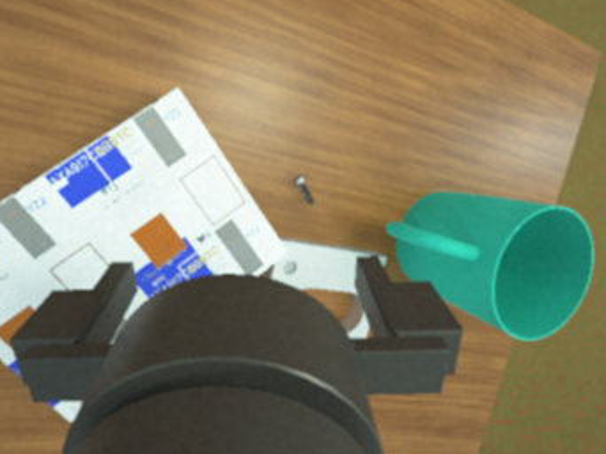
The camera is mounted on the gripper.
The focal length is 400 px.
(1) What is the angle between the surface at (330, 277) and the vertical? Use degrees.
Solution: About 90 deg
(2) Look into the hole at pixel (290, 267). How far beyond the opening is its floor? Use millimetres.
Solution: About 5 mm
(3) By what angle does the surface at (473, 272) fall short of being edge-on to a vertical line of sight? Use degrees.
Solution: About 0 deg
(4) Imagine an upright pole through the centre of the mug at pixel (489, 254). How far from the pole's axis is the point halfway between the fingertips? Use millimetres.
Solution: About 203 mm
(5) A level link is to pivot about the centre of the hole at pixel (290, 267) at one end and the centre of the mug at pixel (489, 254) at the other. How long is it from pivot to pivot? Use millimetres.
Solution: About 138 mm
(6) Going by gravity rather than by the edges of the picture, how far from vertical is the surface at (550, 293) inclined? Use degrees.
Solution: About 0 deg
